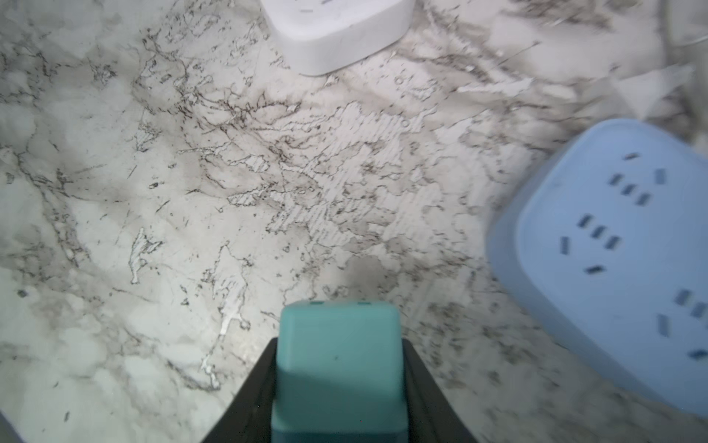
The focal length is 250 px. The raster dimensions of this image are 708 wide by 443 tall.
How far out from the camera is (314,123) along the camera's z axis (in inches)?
6.61

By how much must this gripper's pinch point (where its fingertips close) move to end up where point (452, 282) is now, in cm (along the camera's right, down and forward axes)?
(5.9, -1.6, 4.1)

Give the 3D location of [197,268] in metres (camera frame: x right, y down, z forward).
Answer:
(-0.089, 0.030, 0.150)

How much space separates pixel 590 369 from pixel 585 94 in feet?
0.493

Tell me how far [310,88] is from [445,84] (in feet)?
0.305

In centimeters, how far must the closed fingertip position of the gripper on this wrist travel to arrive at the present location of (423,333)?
5.5

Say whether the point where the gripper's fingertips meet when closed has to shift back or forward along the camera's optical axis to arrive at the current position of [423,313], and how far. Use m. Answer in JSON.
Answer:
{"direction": "forward", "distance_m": 0.038}

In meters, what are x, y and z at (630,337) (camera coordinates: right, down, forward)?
(0.111, 0.044, 0.096)

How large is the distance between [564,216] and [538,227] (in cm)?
1.2

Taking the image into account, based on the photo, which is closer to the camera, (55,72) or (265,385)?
(265,385)

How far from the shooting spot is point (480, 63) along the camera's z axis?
16.9cm

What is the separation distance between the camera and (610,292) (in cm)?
10.0

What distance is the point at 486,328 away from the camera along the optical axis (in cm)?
13.0

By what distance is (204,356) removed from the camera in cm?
13.7

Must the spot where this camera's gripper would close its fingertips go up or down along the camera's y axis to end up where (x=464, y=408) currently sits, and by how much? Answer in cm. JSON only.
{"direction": "down", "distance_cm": 3.8}

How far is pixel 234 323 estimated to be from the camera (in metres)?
0.140

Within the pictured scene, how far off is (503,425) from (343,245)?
0.113m

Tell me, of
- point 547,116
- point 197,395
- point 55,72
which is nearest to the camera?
point 197,395

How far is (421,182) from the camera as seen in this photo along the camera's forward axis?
0.494 feet

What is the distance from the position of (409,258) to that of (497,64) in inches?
5.48

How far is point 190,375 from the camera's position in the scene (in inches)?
5.33

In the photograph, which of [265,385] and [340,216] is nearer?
[265,385]

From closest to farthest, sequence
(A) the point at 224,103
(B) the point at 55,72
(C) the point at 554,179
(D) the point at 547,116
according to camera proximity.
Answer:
1. (C) the point at 554,179
2. (D) the point at 547,116
3. (A) the point at 224,103
4. (B) the point at 55,72

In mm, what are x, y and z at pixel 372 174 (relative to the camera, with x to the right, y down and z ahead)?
(17, -24, 155)

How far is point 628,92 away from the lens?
0.155m

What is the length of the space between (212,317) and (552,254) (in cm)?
17.4
